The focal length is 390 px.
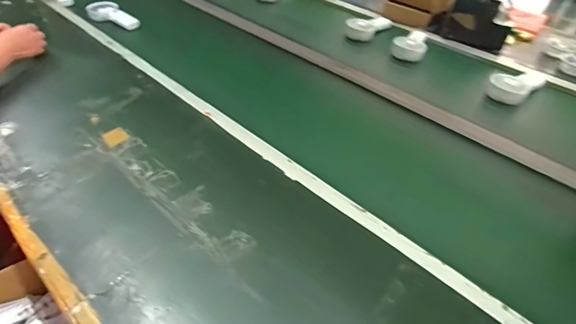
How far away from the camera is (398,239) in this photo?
0.654 m

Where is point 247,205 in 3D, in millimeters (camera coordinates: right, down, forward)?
(-71, 73, 673)

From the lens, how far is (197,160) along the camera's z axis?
750 mm

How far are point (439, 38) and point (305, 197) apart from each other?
2.615 ft

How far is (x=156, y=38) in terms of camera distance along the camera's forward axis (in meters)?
1.141

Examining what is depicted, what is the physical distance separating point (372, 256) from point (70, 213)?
50.6 cm

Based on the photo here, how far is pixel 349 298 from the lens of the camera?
0.589 metres

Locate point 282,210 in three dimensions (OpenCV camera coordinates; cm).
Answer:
(-1.1, 8.1, 67.0)

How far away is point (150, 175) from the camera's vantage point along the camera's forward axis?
71.7 centimetres

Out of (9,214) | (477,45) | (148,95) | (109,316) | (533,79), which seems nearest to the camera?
(109,316)

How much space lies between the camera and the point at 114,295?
1.821 ft

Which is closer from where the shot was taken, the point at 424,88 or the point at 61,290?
the point at 61,290

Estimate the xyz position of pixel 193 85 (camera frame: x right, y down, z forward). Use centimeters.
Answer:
(-29.5, -23.8, 119.5)

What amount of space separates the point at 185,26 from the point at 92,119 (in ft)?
1.479

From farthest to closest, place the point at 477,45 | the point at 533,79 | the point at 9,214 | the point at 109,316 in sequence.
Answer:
the point at 477,45
the point at 533,79
the point at 9,214
the point at 109,316

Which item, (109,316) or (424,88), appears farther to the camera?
(424,88)

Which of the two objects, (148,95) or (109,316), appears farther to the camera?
(148,95)

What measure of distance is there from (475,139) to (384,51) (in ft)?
1.493

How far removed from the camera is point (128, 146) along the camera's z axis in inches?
30.70

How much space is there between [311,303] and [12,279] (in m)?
0.650

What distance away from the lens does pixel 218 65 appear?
1.166 m

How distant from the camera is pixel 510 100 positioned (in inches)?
38.21

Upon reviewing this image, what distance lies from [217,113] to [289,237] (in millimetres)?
377
